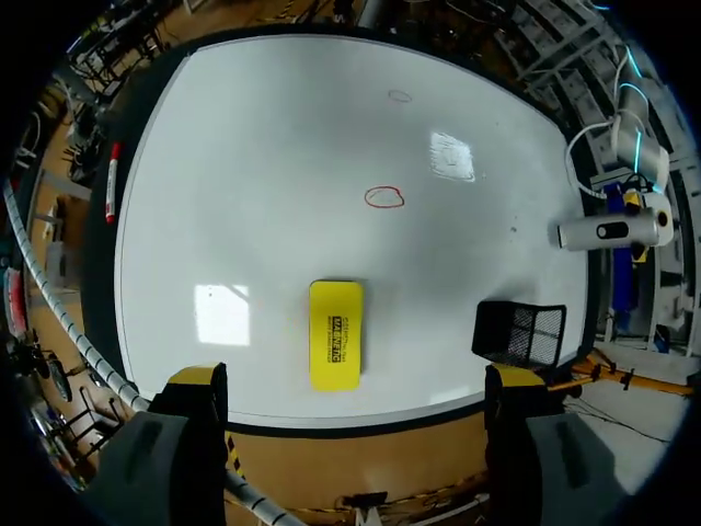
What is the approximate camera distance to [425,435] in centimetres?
27.1

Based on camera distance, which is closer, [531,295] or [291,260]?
[291,260]

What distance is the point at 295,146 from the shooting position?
22.9cm

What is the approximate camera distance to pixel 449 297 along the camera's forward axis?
0.258 m

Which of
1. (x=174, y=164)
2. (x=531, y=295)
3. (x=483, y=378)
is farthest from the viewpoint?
(x=531, y=295)

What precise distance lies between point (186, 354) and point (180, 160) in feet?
0.770

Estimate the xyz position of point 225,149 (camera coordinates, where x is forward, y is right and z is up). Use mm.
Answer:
(213, -154, 140)

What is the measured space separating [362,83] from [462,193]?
207 millimetres

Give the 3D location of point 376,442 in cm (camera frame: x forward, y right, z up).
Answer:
(25.8, 2.8, -24.5)

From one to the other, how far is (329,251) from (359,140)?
0.450 ft

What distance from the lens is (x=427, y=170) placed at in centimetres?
25.8

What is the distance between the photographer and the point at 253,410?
0.212 m

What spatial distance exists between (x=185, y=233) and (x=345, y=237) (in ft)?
0.598

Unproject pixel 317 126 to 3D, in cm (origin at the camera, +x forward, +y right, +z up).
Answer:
(23.4, -4.7, 16.8)

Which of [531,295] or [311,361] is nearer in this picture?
[311,361]

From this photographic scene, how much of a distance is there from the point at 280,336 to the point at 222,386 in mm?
149

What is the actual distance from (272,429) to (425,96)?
49.7cm

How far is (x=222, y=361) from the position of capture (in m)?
0.209

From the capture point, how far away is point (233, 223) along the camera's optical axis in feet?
0.708

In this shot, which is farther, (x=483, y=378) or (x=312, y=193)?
(x=483, y=378)

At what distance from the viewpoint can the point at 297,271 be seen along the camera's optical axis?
0.228m

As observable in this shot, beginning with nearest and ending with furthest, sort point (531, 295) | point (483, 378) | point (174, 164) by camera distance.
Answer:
point (174, 164) < point (483, 378) < point (531, 295)

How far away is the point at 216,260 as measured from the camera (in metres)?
0.212
